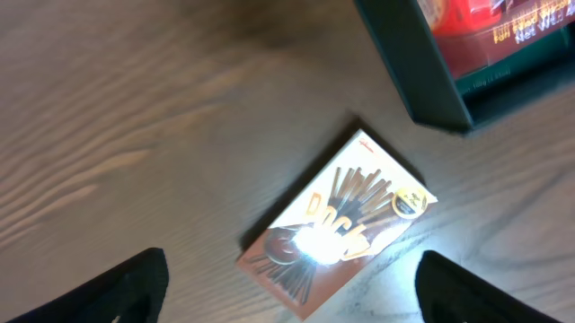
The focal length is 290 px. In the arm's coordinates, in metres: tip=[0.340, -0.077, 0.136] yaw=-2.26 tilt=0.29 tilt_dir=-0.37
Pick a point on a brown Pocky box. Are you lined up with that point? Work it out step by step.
Brown Pocky box: at (362, 201)
Spot straight below the gripper: (305, 171)
Gap right in the image: about 0.043 m
Gap up in the image: about -0.016 m
Image right, in the arm's axes = (cos(yaw), sin(yaw)) = (cos(-2.26), sin(-2.26)) = (-0.636, -0.772)
Image up, in the arm's axes = (-sin(yaw), cos(yaw)) = (0.772, -0.636)
Move = gap right * image right + gap up * image up = 0.043 * (-0.636, -0.772) + (-0.016) * (0.772, -0.636) = (-0.040, -0.023) m
New position = tip + move = (0.340, -0.077) + (-0.040, -0.023) = (0.300, -0.100) m
Length of the move = sqrt((-0.040)^2 + (-0.023)^2) = 0.046 m
Lined up (within 0.02 m)? 0.046 >= 0.02, so no
